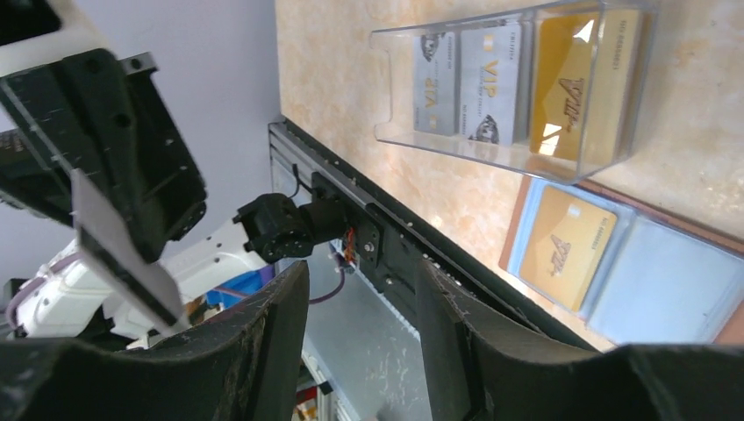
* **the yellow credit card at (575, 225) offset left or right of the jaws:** 14.9 cm right
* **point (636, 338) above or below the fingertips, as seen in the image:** below
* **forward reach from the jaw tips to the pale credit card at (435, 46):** 23.8 cm
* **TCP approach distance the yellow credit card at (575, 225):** 8.6 cm
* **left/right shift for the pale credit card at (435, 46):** 5.9 cm right
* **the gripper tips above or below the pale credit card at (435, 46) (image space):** below
